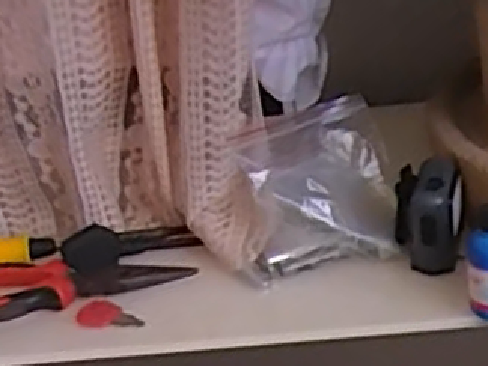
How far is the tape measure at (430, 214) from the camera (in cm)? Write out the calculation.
Opposite edges: (430, 157), (430, 274)
Actual size ≈ 6.9 cm
Size in pixels = 274 - 157 = 117 px
Focal length ≈ 890 px
Depth = focal length × actual size / size in pixels = 890 × 6.9 / 117 = 52.5 cm
